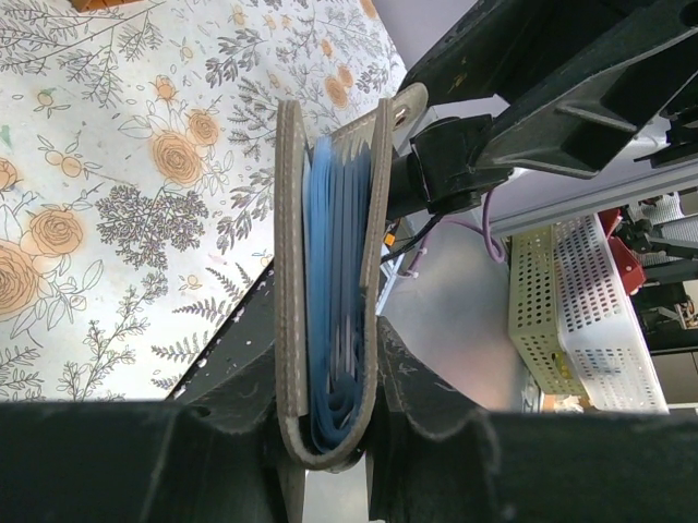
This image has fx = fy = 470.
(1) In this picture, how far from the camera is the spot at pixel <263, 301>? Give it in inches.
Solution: 14.7
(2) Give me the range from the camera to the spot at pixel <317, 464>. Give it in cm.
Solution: 7.8
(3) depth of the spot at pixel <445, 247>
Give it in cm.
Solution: 67.6
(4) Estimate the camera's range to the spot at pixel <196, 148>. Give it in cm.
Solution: 35.8
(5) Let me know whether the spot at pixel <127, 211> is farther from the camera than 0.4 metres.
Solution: nope
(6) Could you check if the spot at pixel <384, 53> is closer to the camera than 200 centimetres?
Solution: yep
